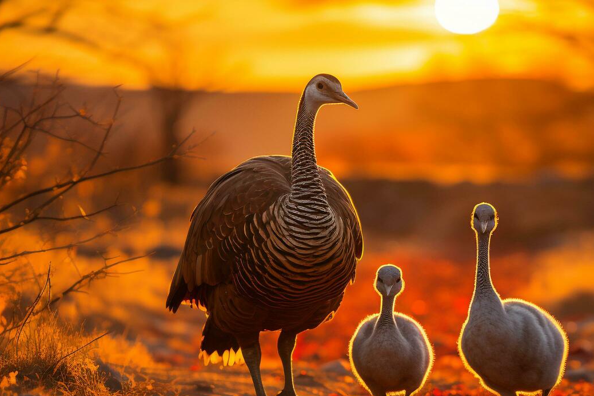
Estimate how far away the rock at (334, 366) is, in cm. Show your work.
Edge pixels: (320, 366), (351, 373)
Real span ≈ 34.2 cm
Apparent span = √((351 − 320)² + (373 − 366)²) = 32 px
Focal length ≈ 1830 px
Depth = focal length × real span / apparent span = 1830 × 34.2 / 32 = 1955.8 cm
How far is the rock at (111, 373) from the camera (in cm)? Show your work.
Edge pixels: (96, 361), (130, 382)
Real span ≈ 31.0 cm
Apparent span = √((130 − 96)² + (382 − 361)²) = 40 px
Depth = focal length × real span / apparent span = 1830 × 31.0 / 40 = 1418.2 cm
